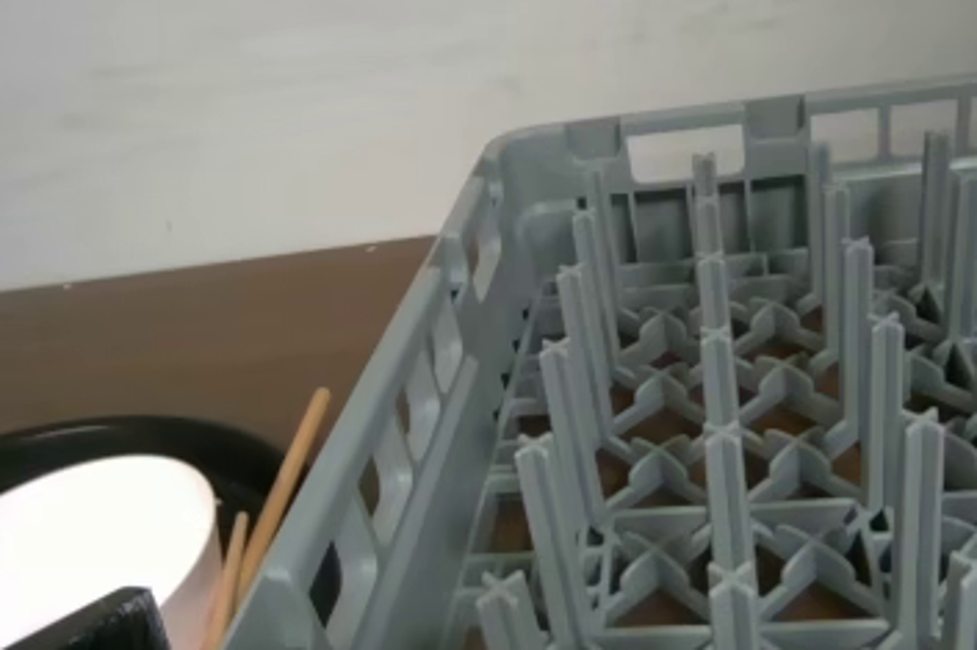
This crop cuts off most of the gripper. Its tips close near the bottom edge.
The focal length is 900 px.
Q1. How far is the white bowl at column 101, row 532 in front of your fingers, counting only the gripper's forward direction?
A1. approximately 8.4 inches

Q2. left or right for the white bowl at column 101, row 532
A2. left

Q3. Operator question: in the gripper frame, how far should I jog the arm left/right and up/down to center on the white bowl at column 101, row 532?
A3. left 7.6 inches, down 6.1 inches

